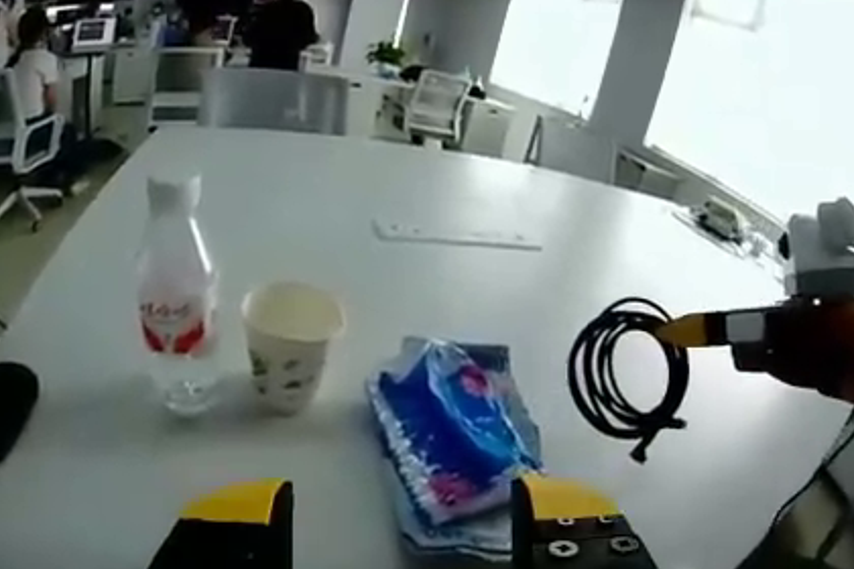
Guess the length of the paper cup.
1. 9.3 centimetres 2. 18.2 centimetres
1
